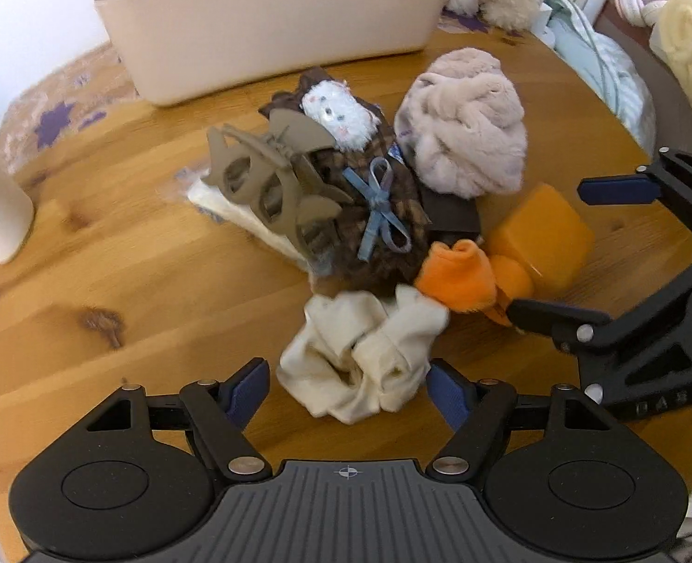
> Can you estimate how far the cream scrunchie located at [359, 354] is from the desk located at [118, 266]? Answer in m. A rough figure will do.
0.17
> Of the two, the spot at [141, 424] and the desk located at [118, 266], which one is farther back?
desk located at [118, 266]
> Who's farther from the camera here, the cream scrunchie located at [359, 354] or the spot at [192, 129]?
spot at [192, 129]
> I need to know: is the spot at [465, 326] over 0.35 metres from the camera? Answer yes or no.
No.
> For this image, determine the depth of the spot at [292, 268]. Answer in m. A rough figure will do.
0.19
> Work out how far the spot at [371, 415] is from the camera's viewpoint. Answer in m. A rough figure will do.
0.17
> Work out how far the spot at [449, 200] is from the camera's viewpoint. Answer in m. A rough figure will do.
0.18
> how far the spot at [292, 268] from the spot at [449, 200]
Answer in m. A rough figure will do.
0.09
